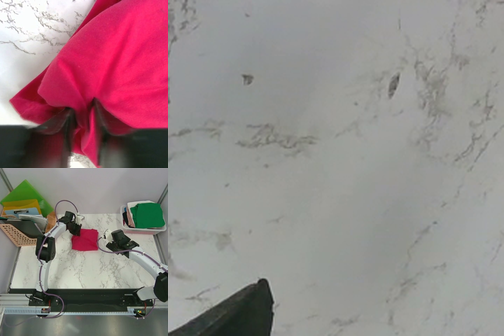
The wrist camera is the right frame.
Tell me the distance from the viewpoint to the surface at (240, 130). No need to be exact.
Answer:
About 265 mm
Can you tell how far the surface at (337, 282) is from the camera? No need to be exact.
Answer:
About 308 mm
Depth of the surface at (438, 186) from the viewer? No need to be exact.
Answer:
About 330 mm
